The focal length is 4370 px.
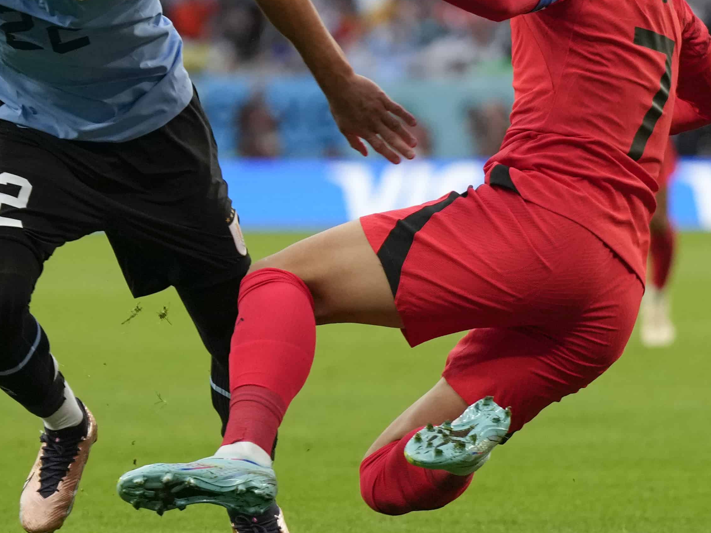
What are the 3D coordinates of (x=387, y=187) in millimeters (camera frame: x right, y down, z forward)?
(340, -825, 45961)

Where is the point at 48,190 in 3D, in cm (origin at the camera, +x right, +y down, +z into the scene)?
(-82, -20, 1170)

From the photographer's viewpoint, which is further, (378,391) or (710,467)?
(378,391)

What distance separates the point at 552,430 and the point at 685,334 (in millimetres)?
8390

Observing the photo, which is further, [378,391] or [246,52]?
[246,52]

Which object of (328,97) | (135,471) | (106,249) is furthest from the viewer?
(106,249)

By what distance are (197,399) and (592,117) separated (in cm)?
978

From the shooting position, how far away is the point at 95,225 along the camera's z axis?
466 inches

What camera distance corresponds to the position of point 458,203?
35.8ft

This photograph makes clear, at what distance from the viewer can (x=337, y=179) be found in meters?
47.0

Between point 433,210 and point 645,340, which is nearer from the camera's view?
point 433,210

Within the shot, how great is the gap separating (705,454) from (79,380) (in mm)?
5588

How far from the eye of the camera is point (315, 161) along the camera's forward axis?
4750cm

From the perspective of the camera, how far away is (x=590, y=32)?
1090 cm

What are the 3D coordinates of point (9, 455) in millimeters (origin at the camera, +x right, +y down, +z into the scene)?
(-1331, 730, 16829)

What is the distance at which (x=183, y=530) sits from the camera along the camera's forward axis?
13.5 m

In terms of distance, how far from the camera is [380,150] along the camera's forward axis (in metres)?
11.2

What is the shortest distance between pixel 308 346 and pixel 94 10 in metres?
1.28

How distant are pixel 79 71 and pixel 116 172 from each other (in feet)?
1.01

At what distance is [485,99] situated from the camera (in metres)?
47.1

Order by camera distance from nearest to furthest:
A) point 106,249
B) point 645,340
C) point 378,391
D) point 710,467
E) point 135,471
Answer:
point 135,471, point 710,467, point 378,391, point 645,340, point 106,249

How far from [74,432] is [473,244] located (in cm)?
222

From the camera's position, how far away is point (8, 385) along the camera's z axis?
11978 millimetres
